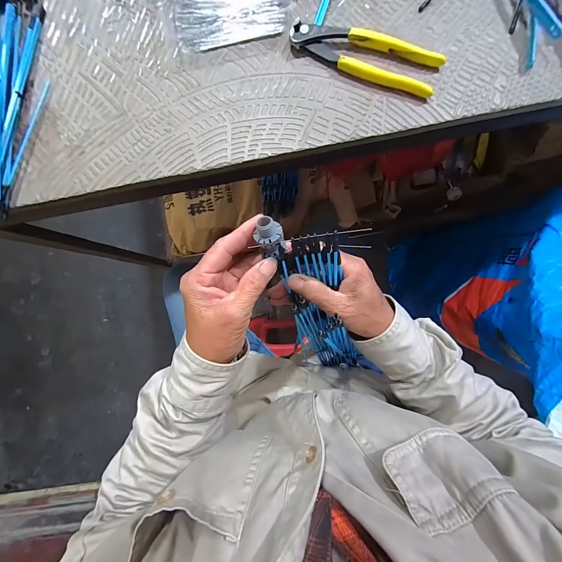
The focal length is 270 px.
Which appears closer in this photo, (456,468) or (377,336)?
(456,468)

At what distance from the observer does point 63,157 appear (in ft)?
1.02

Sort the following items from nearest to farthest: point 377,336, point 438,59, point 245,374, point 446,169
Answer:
point 377,336, point 438,59, point 245,374, point 446,169

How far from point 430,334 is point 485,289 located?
1.170ft

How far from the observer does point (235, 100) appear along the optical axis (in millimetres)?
305

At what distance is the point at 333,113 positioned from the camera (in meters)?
0.30

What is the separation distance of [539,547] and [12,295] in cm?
152.1

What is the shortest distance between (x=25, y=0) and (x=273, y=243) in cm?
43.4

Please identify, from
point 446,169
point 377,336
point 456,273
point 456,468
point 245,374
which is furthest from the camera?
point 446,169

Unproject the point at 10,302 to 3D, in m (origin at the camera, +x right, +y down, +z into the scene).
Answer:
(-1.076, 0.084, 1.057)

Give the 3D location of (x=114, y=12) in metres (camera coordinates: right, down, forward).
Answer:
(-0.200, -0.324, 0.320)

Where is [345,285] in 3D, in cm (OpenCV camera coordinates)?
(6.0, 0.4, 24.6)

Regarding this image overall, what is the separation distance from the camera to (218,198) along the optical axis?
861mm

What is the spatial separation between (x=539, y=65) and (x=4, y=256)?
1564 millimetres

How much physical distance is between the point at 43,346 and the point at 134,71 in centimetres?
117.9

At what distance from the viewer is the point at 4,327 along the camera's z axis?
41.80 inches

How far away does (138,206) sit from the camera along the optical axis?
1042mm

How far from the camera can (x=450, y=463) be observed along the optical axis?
17.4 cm

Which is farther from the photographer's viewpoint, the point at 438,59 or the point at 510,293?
the point at 510,293

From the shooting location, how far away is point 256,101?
303 millimetres

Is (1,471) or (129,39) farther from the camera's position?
(1,471)

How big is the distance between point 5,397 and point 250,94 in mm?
1468

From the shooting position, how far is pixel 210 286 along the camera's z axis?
218 mm
